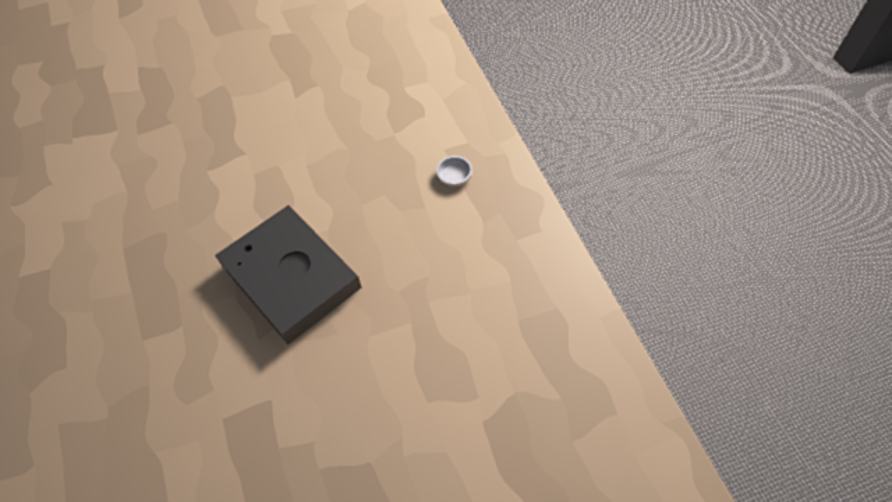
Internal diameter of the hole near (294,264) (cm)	4
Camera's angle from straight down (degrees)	32
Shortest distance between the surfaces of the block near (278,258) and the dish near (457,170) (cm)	19
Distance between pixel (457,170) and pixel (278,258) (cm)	29
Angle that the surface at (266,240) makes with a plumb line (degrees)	90
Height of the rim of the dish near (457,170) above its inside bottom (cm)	1
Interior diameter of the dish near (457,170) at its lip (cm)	5
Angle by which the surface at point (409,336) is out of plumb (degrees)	90
